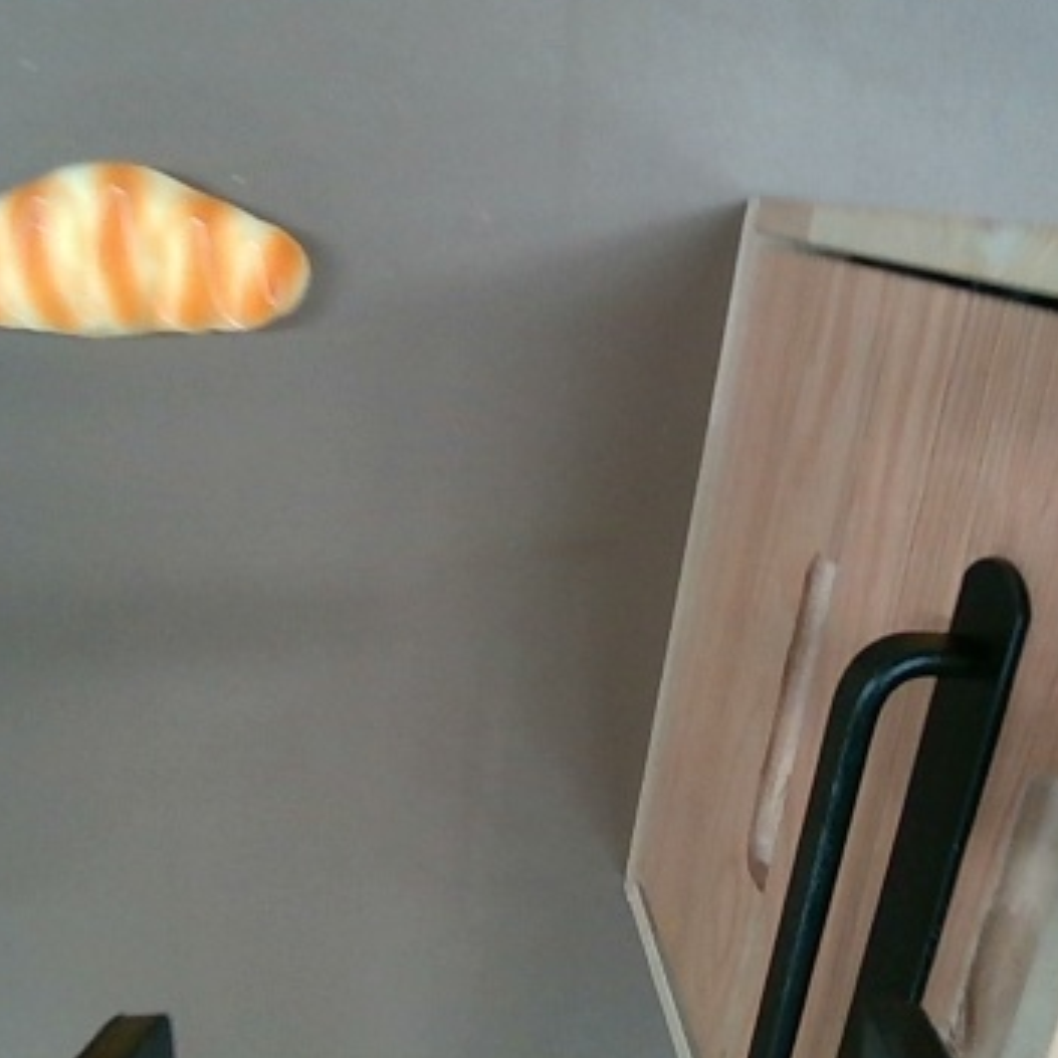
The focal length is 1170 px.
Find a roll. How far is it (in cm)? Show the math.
Location: (113, 251)
Edges: (114, 164), (114, 336)
Span in the image = 336 - 164 = 172 px
Physical span ≈ 6.1 cm
Depth = focal length * physical span / span in the image = 1170 * 6.1 / 172 = 41.5 cm
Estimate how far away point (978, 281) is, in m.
0.30
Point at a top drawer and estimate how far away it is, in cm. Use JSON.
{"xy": [863, 459], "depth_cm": 35.9}
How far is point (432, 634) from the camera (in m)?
0.53
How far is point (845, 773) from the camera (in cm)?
28.4
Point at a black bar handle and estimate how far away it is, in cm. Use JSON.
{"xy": [821, 857], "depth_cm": 29.2}
